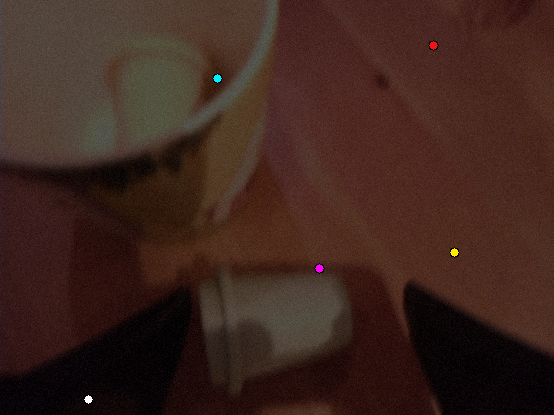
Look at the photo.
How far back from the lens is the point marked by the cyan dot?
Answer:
140 mm
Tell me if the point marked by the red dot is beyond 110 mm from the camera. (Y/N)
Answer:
Y
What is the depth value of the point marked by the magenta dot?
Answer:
144 mm
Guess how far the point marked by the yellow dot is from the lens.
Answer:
147 mm
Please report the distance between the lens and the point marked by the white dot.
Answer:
75 mm
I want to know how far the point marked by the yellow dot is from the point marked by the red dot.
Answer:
97 mm
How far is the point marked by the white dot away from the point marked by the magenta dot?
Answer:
87 mm
